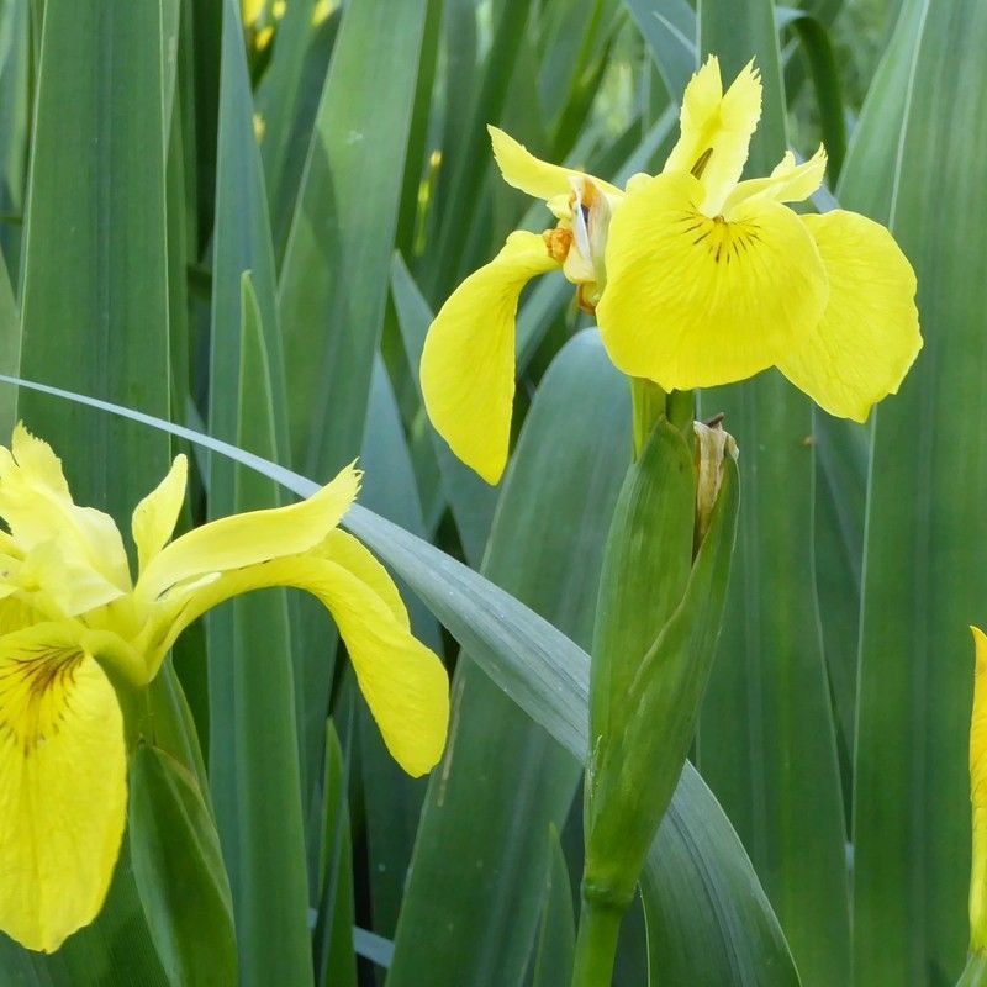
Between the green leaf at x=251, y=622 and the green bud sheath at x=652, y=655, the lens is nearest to the green bud sheath.
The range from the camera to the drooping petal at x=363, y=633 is 33.7 cm.
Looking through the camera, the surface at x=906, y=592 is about 46.9 cm away.
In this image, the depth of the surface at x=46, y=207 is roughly 46.5 cm.
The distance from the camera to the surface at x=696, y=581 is 33.7 cm.
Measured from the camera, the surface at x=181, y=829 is 33.3 cm away.
